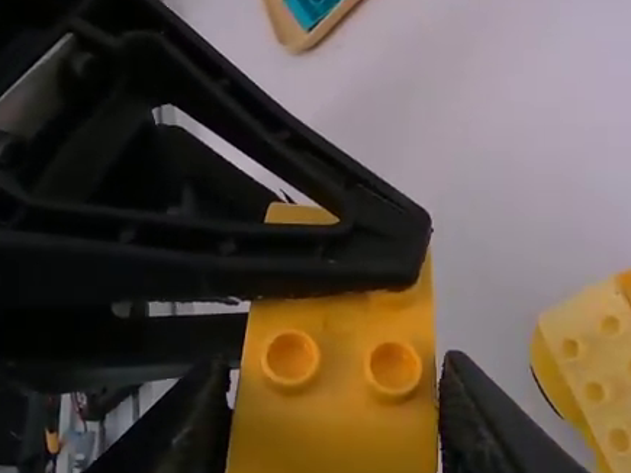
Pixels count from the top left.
How far from the camera would you say the studded yellow block at (x=338, y=401) is in centimeters?

About 8.2 centimeters.

